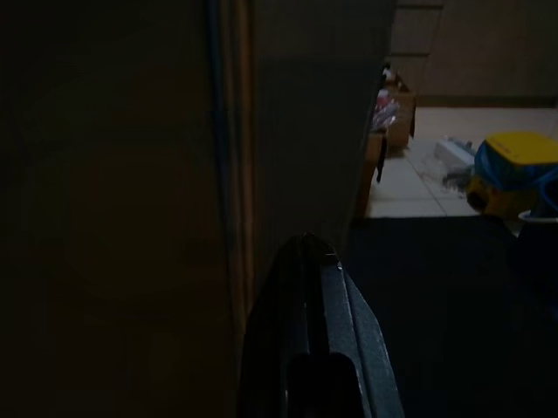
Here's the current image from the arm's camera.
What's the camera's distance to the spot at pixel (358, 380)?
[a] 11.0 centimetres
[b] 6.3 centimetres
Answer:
b
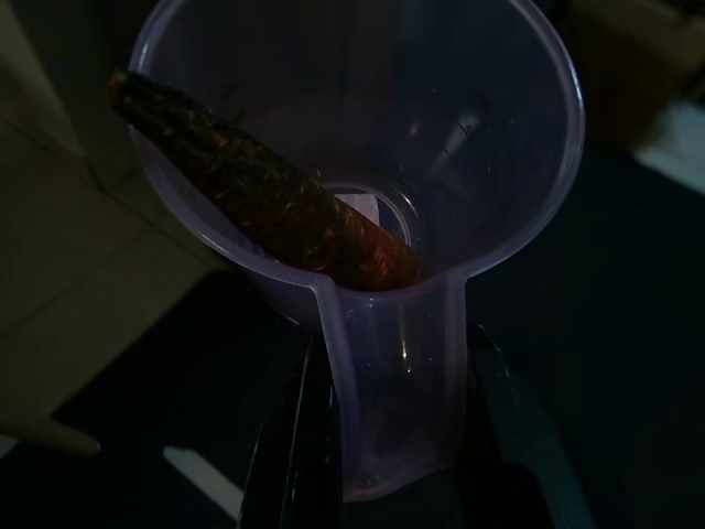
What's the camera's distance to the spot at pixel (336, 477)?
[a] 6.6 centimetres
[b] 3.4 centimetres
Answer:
a
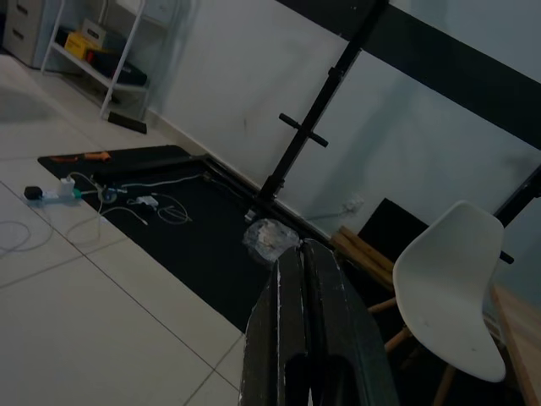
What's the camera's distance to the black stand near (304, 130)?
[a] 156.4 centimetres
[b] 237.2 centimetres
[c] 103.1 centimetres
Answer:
a
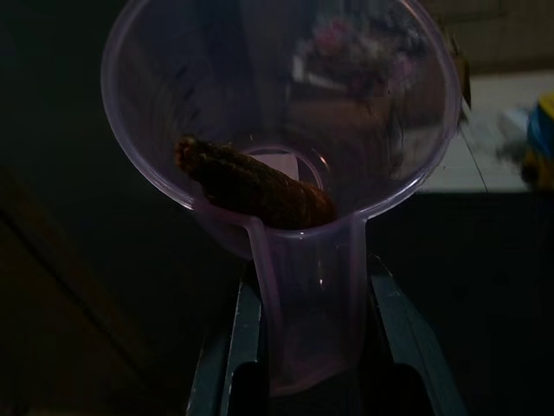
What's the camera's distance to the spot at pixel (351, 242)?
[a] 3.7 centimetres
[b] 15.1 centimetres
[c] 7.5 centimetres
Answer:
c
